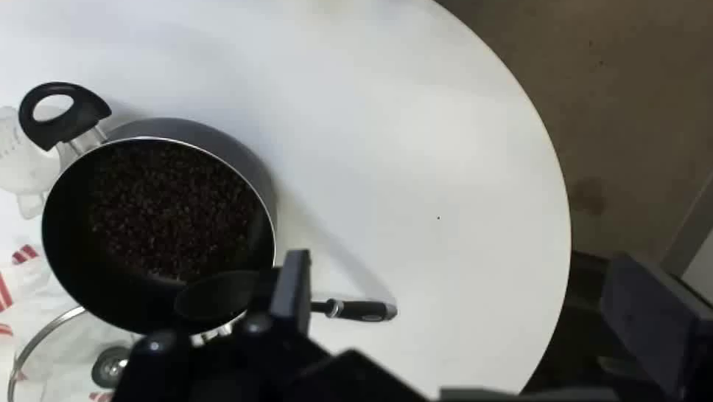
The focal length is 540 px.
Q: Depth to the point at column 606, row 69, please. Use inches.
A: about 56 in
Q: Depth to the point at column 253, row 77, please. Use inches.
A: about 24 in
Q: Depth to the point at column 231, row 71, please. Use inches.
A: about 24 in
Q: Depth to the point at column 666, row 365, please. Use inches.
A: about 5 in
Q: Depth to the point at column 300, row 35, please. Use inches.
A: about 24 in
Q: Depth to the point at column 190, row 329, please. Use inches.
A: about 25 in
